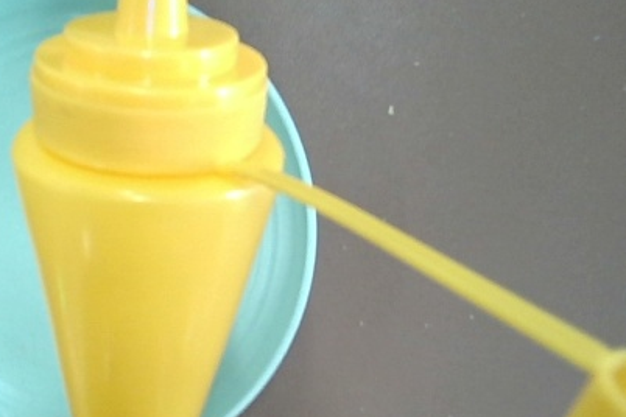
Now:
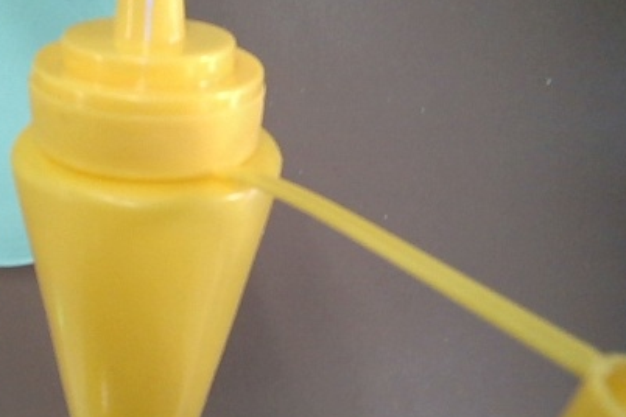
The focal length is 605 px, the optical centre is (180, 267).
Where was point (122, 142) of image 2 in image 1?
moved
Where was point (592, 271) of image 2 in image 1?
out of view
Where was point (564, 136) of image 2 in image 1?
out of view
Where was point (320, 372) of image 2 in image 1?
out of view
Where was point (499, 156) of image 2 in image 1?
out of view
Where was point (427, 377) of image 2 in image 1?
out of view
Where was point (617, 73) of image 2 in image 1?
out of view
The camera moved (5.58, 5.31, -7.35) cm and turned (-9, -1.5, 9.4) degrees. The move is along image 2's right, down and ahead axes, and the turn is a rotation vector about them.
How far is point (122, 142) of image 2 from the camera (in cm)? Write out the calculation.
Match in image 1: it moved, so can't triangulate
Estimated depth ≈ 8.8 cm
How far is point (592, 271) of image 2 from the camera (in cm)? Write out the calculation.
Match in image 1: out of view, so can't triangulate
Estimated depth ≈ 32.0 cm
